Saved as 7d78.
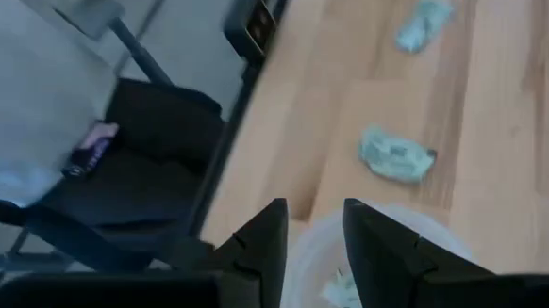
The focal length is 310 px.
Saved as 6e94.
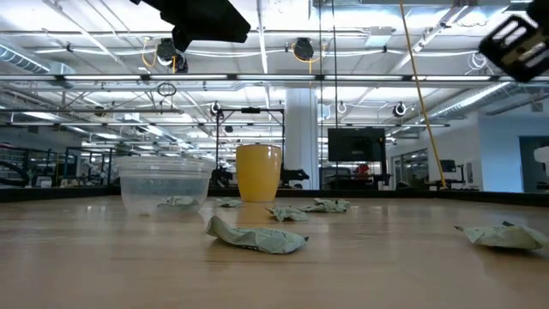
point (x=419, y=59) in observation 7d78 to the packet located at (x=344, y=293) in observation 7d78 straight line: 19.5 cm
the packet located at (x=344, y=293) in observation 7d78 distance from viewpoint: 19.9 cm
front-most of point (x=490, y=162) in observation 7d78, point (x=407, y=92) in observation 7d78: point (x=490, y=162) in observation 7d78
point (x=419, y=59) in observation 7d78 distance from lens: 25.0 cm
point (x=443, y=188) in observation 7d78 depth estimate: 20.2 cm
